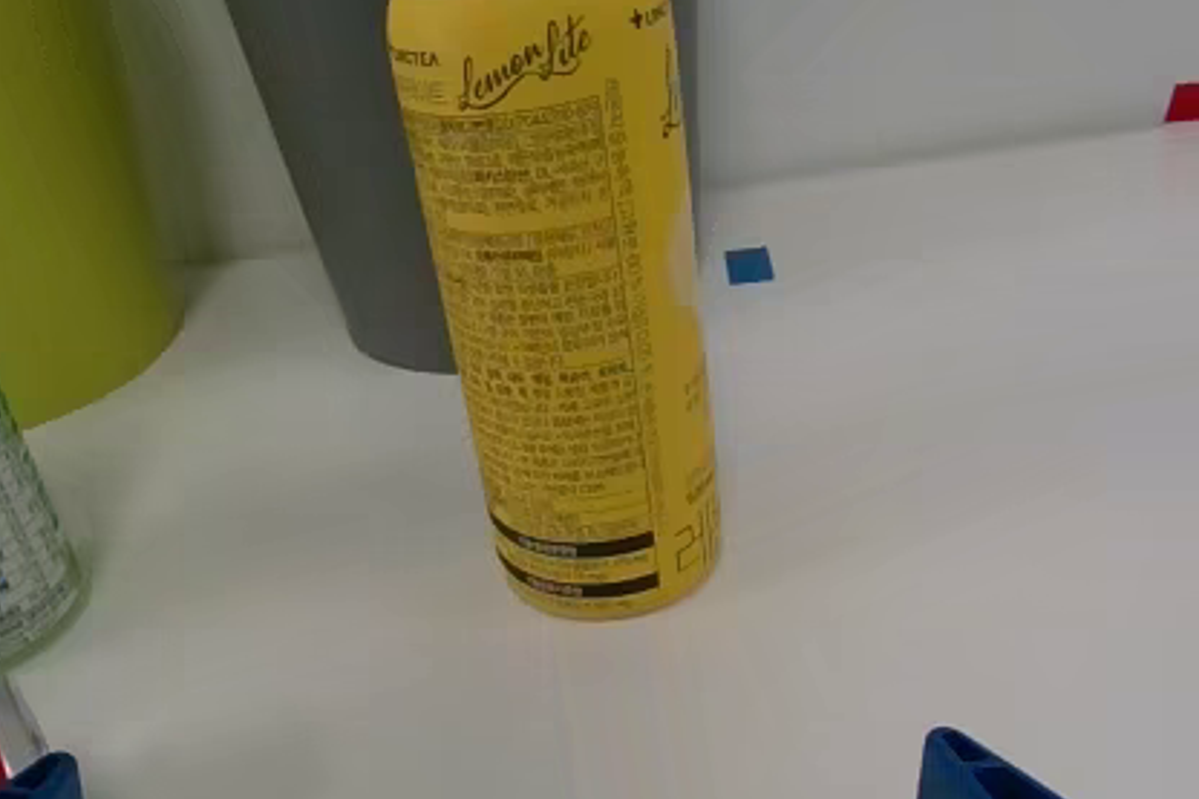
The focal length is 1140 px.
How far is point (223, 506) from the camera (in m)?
0.392
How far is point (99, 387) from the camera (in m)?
0.486
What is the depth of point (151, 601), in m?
0.349
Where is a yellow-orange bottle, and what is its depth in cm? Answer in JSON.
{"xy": [534, 62], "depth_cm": 22.8}
